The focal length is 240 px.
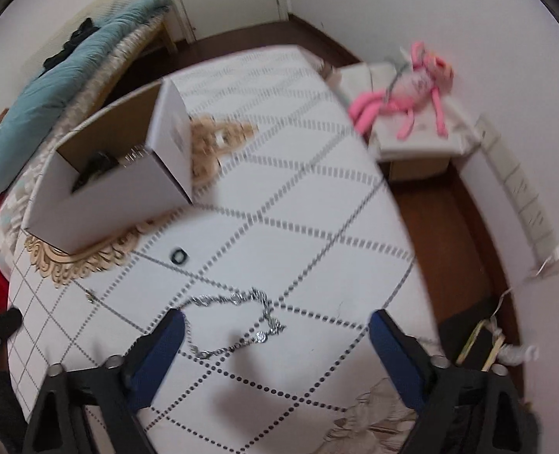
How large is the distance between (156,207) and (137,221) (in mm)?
29

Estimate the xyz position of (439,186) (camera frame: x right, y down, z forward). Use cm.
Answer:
(53.5, -14.6, 66.4)

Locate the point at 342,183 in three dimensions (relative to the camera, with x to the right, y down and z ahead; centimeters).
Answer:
(5.1, -3.6, 18.7)

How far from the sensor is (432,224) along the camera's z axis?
61.5 cm

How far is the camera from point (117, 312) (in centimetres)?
15.9

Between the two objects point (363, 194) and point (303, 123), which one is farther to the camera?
point (303, 123)

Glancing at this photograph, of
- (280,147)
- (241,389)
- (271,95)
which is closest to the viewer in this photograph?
(241,389)

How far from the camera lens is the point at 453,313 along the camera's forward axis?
0.50 meters

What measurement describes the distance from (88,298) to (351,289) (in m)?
0.23

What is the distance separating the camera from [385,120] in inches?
22.00

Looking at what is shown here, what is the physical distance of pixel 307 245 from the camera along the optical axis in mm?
168

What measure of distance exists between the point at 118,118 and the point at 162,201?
0.428 feet

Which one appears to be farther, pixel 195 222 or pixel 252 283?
pixel 195 222

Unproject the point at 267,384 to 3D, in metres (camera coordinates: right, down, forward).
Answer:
(-0.007, 0.100, 0.128)

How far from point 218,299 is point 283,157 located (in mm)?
131

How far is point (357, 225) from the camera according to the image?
16.9cm

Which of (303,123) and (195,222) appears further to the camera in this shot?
(303,123)

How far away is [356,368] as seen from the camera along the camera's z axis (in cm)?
12.7

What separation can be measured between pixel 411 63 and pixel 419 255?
0.58m

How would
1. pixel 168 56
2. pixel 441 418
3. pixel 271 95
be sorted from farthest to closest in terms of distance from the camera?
pixel 168 56, pixel 271 95, pixel 441 418

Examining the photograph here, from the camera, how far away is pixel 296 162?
0.20 m

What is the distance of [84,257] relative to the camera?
0.618 feet

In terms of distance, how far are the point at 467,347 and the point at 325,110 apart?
64.6cm
